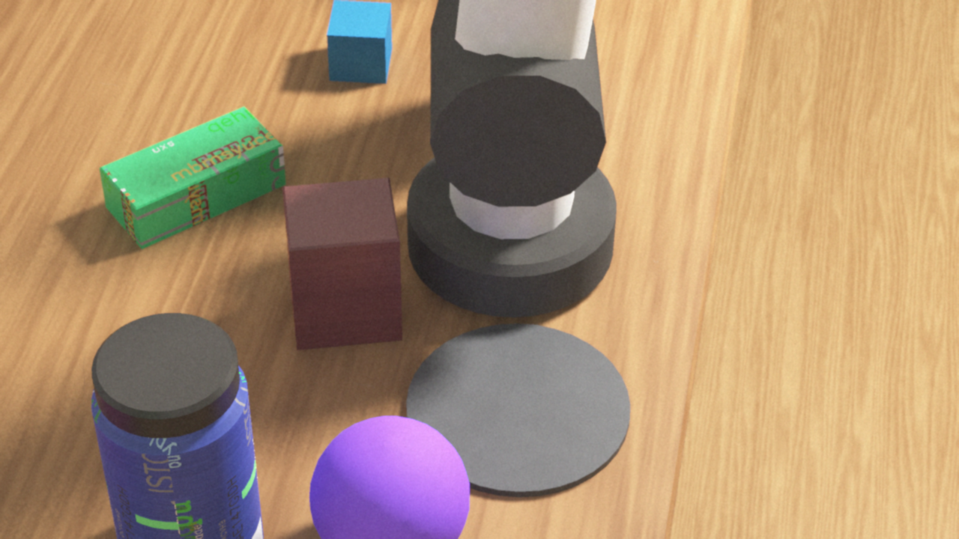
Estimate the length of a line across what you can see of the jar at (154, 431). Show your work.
Real span ≈ 5.9 cm
Opposite edges: (97, 438), (250, 421)
Span in pixels = √((250 − 97)² + (438 − 421)²) = 154 px
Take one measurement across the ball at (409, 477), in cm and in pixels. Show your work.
Real span ≈ 6.3 cm
Opposite edges: (312, 477), (467, 477)
Span in pixels = 467 − 312 = 155 px
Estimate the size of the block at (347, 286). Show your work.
Real span ≈ 7.8 cm
Opposite edges: (338, 182), (352, 344)
Span in pixels = √((352 − 338)² + (344 − 182)²) = 163 px
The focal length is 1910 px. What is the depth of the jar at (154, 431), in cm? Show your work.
Depth = focal length × real span / span in pixels = 1910 × 5.9 / 154 = 73.2 cm
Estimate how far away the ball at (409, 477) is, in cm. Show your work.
Depth = focal length × real span / span in pixels = 1910 × 6.3 / 155 = 77.6 cm
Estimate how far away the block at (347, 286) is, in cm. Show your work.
Depth = focal length × real span / span in pixels = 1910 × 7.8 / 163 = 91.4 cm
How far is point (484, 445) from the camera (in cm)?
85.1
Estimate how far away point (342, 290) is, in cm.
87.2
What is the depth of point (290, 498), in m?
0.833
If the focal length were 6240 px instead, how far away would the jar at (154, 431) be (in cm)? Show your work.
Depth = focal length × real span / span in pixels = 6240 × 5.9 / 154 = 239.1 cm
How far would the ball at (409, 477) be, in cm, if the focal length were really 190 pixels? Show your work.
Depth = focal length × real span / span in pixels = 190 × 6.3 / 155 = 7.7 cm
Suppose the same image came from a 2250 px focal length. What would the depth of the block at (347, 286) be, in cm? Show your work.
Depth = focal length × real span / span in pixels = 2250 × 7.8 / 163 = 107.7 cm
